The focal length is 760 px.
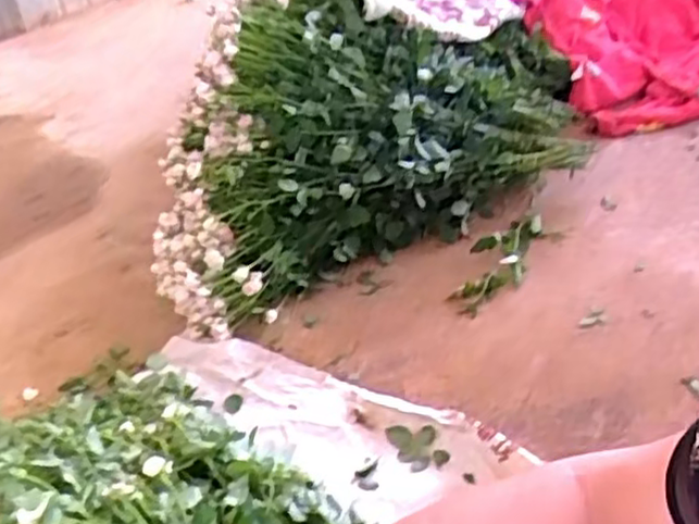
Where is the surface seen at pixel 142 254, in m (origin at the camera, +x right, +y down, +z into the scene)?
(-0.387, -0.013, 1.415)

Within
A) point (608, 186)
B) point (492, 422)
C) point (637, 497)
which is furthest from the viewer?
point (608, 186)

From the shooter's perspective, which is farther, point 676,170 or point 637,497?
point 676,170

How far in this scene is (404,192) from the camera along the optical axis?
50.97 inches

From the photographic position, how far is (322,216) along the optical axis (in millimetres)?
1266

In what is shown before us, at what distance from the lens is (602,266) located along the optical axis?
3.947 feet

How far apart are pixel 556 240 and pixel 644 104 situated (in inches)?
20.46

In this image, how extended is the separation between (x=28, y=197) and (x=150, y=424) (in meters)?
0.922

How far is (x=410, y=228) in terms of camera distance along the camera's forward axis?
1.320 metres

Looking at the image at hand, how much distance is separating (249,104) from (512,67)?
2.107 ft

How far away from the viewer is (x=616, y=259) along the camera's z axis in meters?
1.223

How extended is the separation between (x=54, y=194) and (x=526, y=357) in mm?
1085

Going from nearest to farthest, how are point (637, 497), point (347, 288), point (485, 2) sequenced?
point (637, 497) < point (347, 288) < point (485, 2)

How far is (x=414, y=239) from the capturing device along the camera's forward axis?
4.377 ft

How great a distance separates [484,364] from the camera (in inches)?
42.30

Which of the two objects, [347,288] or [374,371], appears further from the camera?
[347,288]

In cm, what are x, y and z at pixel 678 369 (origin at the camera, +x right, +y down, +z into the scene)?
(44.0, 14.3, 102.7)

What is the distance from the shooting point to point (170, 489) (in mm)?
782

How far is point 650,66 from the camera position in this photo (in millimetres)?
1730

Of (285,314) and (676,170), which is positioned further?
(676,170)

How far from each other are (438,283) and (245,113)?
415mm

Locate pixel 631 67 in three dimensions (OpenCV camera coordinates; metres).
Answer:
(0.632, -0.436, 1.717)

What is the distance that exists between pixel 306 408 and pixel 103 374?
329 millimetres
